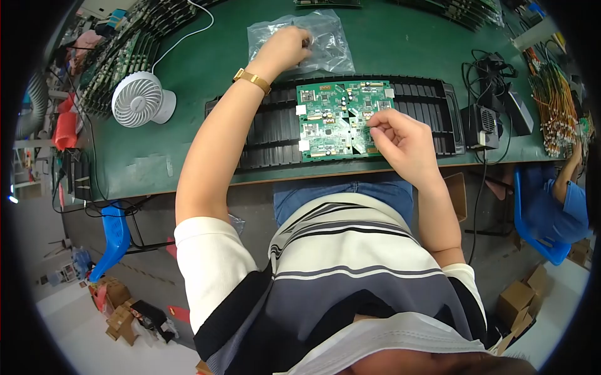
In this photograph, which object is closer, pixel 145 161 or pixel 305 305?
pixel 305 305

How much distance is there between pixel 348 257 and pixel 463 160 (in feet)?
0.945

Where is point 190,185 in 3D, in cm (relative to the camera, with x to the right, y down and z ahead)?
(-14.1, -0.1, 20.1)

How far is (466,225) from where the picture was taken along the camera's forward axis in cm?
93.6

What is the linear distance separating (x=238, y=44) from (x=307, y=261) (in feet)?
1.503

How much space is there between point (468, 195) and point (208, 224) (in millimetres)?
1308

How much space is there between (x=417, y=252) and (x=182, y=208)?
33.2cm

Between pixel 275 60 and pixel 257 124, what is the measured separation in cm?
12.2

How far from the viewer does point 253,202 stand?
1075 mm

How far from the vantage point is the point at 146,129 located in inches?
13.05

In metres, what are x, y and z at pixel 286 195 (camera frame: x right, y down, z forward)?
(-0.053, 0.023, 0.477)

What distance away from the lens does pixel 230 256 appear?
7.56 inches

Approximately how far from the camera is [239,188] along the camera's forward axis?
3.523ft

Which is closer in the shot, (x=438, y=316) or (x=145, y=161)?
(x=438, y=316)

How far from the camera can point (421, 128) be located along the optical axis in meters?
0.182

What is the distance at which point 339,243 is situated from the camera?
0.863 feet

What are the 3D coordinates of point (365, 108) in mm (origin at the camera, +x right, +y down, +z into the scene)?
(84, -112, 255)

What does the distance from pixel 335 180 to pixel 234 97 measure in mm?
293

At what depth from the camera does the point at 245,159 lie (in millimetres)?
317

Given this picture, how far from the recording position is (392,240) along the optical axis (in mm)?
264
